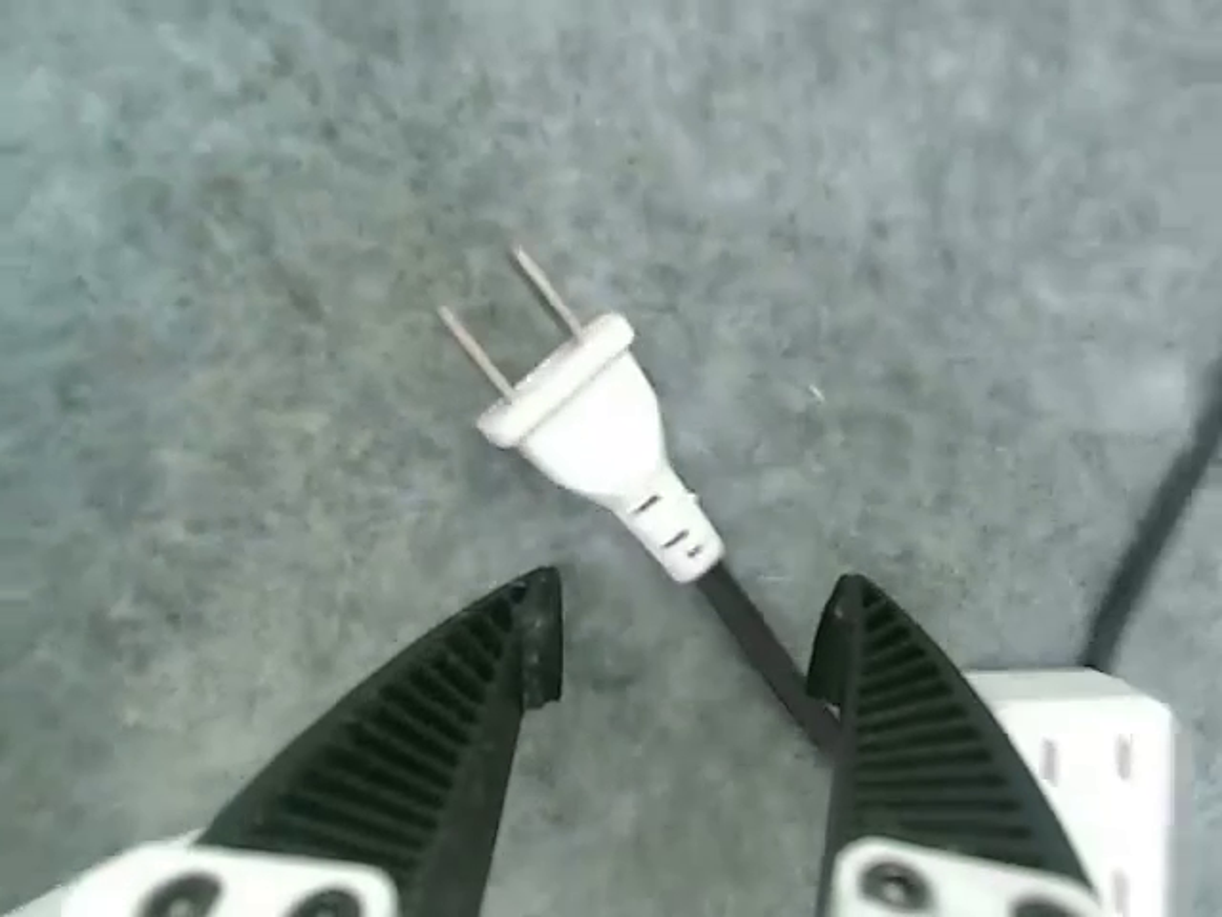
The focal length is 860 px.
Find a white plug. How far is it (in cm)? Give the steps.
Position in the image: (583, 419)
Edges: (548, 475), (634, 361)
Size in the image = √((634 - 548)² + (475 - 361)²) = 143 px
Physical size ≈ 1.9 cm
Depth = focal length × physical size / size in the image = 860 × 1.9 / 143 = 11.4 cm
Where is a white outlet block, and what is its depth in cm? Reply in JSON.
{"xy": [1096, 740], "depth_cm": 13.6}
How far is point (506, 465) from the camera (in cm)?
12.6
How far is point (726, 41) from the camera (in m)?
0.123
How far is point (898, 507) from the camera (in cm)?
14.4
